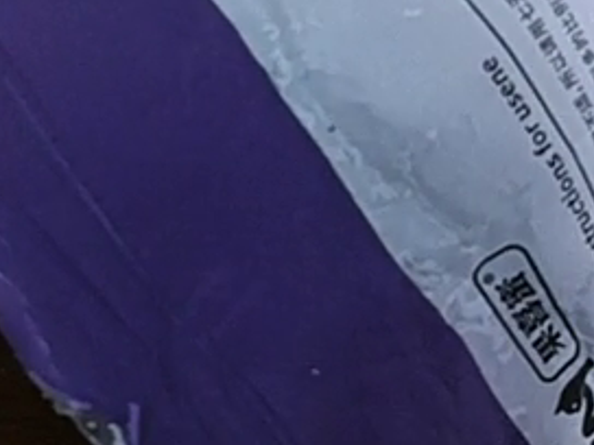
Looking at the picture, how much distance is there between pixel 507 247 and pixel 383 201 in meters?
0.02

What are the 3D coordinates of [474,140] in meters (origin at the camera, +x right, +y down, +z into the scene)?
(0.026, -0.012, 0.106)

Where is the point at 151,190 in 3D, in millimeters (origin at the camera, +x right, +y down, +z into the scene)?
(-18, -4, 93)

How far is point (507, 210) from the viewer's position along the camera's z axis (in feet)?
0.35

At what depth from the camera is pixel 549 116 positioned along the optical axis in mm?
106

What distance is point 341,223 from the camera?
0.341 feet

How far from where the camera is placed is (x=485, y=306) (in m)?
0.11

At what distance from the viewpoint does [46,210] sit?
0.278ft

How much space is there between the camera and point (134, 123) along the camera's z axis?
0.307 feet

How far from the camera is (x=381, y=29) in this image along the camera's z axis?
0.339ft

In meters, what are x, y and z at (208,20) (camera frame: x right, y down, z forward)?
(-0.012, -0.028, 0.100)

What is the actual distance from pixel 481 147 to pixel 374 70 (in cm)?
1.9

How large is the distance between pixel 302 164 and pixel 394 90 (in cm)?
1.7

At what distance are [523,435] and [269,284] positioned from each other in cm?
5.0

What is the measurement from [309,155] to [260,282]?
19 millimetres

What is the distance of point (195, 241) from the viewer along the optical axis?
0.10 metres

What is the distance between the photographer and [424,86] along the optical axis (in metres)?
0.10

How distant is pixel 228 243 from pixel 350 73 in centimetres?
3.0
